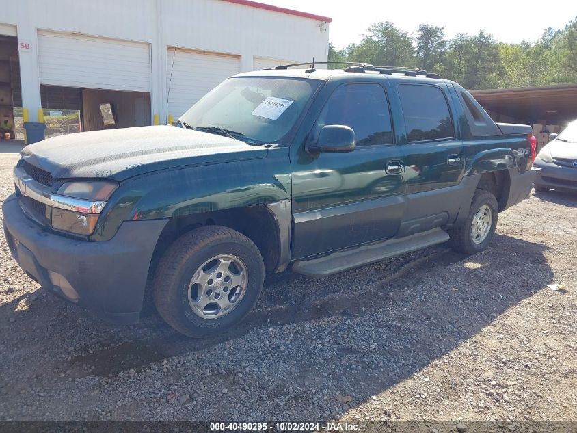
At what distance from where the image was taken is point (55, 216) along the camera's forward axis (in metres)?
2.85

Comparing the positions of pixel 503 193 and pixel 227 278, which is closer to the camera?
pixel 227 278

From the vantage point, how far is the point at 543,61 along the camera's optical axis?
53.5 m

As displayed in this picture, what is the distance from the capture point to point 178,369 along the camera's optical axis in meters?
2.88

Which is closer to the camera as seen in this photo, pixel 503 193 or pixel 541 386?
pixel 541 386

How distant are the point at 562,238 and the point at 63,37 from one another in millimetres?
16255

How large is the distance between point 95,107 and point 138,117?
4827mm

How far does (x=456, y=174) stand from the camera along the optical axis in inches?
187

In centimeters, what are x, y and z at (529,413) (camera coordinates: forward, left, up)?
(269, -140, -114)

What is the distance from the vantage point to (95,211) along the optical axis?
2.68m

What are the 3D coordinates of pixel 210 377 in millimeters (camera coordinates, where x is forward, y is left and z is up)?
(2826, 478, -981)

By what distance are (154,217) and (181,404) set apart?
42.4 inches

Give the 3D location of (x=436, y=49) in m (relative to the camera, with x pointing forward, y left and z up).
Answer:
(52.20, -16.68, 18.80)

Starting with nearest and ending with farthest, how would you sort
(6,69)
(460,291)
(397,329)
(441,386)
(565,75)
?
(441,386), (397,329), (460,291), (6,69), (565,75)

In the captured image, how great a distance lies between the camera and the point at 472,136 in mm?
5001

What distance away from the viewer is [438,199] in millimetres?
4614

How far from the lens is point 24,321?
3336 mm

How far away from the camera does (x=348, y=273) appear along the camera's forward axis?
4618mm

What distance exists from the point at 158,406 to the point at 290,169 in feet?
5.83

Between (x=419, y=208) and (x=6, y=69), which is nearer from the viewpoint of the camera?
(x=419, y=208)

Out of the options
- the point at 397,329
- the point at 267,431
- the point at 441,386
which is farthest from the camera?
the point at 397,329

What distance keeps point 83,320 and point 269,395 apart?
159 cm

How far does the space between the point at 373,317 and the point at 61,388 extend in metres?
2.26
